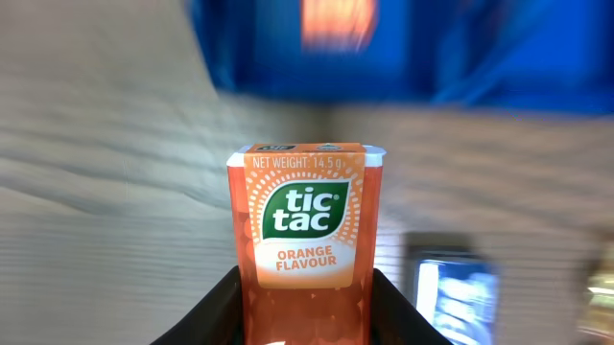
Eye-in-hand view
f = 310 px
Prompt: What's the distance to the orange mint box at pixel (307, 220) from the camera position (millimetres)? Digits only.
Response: 67

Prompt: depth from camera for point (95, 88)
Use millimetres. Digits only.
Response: 168

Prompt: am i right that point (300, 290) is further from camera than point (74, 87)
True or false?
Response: False

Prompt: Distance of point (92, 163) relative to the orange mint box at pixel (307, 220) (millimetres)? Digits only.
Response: 155

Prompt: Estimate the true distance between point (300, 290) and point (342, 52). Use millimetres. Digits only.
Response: 137

